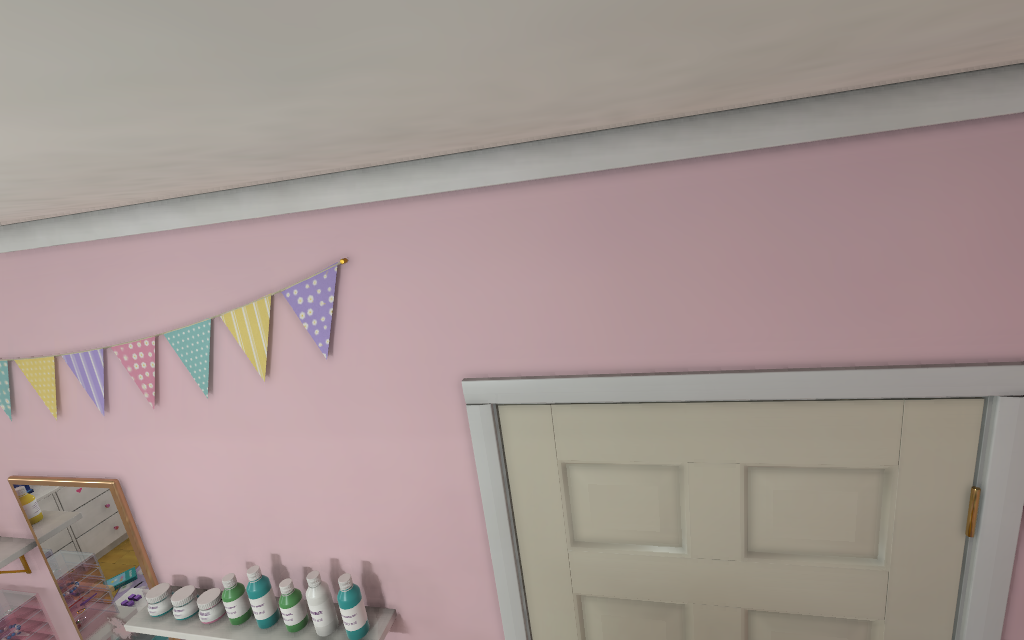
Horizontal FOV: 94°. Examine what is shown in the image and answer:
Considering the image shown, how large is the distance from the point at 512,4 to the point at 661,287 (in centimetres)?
65.9

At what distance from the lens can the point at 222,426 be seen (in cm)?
112.2

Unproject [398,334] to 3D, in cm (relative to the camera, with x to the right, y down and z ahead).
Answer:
(-22.2, 2.8, 94.3)

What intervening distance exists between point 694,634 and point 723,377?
575 millimetres

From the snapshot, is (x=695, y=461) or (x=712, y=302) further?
(x=695, y=461)

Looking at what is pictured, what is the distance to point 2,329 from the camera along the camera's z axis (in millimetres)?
1203

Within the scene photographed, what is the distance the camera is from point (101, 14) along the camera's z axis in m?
0.16

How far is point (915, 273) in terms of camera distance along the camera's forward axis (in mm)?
710

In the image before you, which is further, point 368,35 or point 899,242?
point 899,242

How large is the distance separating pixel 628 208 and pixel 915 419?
56.8 centimetres

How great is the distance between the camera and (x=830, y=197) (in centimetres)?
70.8

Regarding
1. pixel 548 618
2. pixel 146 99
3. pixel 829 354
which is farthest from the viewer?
pixel 548 618

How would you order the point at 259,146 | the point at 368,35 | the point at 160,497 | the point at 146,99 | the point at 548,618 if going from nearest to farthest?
the point at 368,35 → the point at 146,99 → the point at 259,146 → the point at 548,618 → the point at 160,497

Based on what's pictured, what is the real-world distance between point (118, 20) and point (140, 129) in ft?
0.68

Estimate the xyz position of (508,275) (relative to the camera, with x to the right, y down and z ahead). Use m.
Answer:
(-0.006, -0.079, 0.856)

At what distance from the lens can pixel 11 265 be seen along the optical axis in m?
1.13

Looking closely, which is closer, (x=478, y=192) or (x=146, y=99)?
(x=146, y=99)

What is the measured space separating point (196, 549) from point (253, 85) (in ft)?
4.67

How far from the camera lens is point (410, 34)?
21.4cm

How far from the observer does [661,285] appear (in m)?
0.80

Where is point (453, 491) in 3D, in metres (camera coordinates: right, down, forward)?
(-0.124, 0.363, 1.019)

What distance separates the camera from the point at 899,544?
0.83 meters

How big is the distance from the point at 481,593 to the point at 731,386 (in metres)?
0.72
